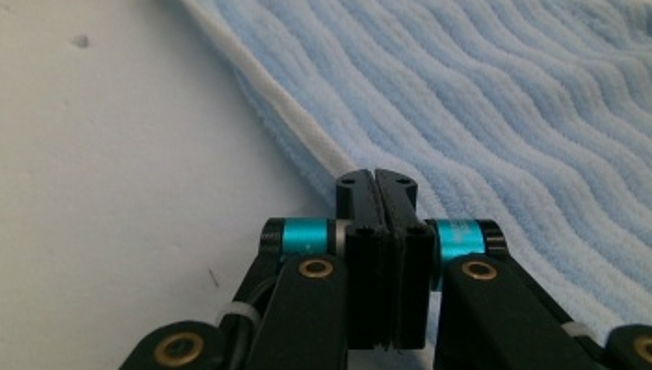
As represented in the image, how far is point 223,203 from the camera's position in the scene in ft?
0.395

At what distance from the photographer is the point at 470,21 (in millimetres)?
198

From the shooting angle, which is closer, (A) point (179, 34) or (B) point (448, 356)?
(B) point (448, 356)

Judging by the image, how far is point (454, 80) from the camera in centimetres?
17.4

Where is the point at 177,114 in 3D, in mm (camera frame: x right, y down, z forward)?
(-50, -24, 136)

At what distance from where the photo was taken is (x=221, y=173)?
12.6 cm

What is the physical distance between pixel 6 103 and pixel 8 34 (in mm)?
34

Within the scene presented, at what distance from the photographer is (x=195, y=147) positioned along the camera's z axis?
0.130m

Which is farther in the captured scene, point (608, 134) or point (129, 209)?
point (608, 134)

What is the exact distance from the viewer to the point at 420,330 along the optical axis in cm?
8.1

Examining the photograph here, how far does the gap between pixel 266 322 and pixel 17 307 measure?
73 millimetres

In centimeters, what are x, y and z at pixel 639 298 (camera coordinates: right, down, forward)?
(9.1, 3.3, 11.5)

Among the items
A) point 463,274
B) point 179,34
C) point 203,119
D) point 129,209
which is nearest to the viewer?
point 463,274

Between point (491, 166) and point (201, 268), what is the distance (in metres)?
0.105

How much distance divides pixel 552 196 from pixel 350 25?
4.32 inches

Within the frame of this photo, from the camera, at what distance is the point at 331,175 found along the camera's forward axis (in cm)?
11.3

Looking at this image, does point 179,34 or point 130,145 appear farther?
point 179,34

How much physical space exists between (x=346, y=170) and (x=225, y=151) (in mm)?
42

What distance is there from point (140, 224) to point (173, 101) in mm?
48

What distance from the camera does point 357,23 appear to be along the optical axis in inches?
7.16

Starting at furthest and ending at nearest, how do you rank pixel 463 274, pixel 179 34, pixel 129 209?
pixel 179 34 > pixel 129 209 > pixel 463 274

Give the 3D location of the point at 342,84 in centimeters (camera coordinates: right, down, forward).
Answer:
(0.7, -3.9, 15.7)

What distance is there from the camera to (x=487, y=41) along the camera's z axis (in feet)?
0.628
